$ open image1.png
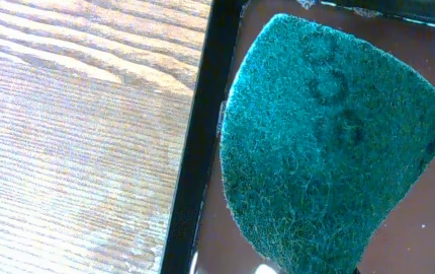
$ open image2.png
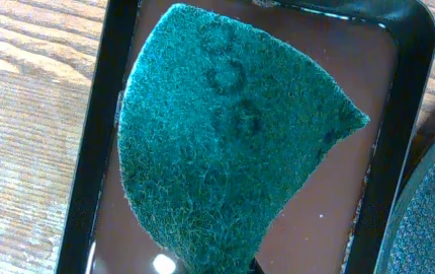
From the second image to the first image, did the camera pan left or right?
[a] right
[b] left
[b] left
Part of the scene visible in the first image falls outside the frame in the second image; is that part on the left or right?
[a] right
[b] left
[b] left
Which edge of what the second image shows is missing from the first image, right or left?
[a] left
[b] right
[b] right
